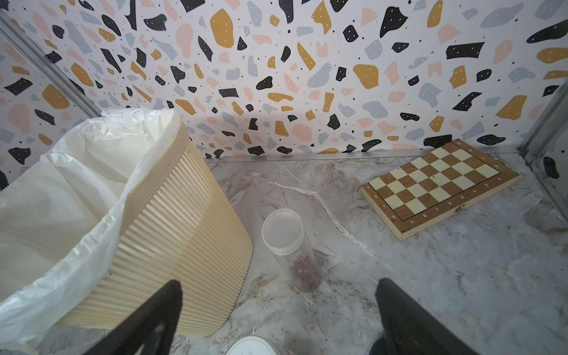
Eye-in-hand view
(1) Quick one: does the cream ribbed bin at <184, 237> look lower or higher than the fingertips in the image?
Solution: higher
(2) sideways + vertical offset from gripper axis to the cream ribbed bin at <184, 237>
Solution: left by 12.0 centimetres; down by 8.6 centimetres
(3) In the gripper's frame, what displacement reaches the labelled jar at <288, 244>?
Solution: right by 0.9 centimetres; down by 8.7 centimetres; forward by 11.7 centimetres
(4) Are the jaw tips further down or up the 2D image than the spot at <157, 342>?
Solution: up
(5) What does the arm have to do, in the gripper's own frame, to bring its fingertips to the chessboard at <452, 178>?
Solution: right by 33.4 centimetres; down by 8.8 centimetres; forward by 28.5 centimetres
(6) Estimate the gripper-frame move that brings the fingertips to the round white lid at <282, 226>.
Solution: right by 0.2 centimetres; down by 8.0 centimetres; forward by 14.0 centimetres
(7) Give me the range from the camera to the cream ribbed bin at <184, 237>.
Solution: 24.7 centimetres
